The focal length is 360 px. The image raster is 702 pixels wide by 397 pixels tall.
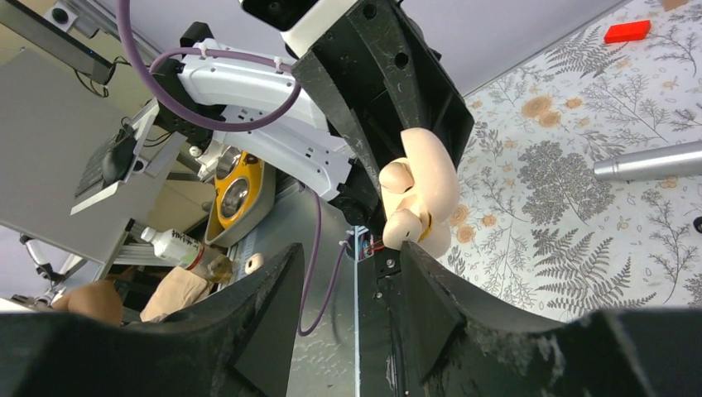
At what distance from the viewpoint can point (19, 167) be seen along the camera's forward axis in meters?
1.752

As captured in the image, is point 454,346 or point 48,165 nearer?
point 454,346

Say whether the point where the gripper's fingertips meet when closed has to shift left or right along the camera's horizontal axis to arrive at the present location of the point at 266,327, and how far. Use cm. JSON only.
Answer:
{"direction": "left", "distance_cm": 2.0}

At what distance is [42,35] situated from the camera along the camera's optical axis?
1.791ft

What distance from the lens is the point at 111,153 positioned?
612 millimetres

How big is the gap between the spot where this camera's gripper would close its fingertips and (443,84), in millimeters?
128

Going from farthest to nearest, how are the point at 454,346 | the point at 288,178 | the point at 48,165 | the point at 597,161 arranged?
the point at 48,165 → the point at 288,178 → the point at 597,161 → the point at 454,346

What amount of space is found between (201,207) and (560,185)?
322.7 centimetres

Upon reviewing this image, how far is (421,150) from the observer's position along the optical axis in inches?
6.07

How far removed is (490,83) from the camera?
26.75 inches

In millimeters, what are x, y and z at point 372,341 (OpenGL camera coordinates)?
(27, -207, -531)

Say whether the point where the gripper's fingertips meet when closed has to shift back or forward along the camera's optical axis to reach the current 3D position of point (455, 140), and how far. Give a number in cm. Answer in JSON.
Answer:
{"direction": "forward", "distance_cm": 7.3}

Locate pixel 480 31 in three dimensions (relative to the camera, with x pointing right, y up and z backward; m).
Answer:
(0.247, 0.335, -0.697)

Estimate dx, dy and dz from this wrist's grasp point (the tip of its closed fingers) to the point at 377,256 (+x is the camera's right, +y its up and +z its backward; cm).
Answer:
(4.0, -7.5, -46.7)

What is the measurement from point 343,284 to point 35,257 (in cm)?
241.8

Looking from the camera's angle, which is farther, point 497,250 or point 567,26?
point 567,26

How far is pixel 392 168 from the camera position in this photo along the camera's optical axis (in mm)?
174

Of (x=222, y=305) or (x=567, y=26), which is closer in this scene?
(x=222, y=305)

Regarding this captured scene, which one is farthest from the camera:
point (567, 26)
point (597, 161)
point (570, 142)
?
point (567, 26)

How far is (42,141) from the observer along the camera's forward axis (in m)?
1.820

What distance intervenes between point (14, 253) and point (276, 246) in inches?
86.79

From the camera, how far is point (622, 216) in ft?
1.336

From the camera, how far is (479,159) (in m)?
0.594

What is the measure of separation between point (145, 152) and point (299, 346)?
1.761 feet

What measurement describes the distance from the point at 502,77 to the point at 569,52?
112 millimetres

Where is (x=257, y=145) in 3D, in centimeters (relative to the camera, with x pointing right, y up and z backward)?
(-13.3, 7.8, -49.5)

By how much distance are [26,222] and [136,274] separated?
805 millimetres
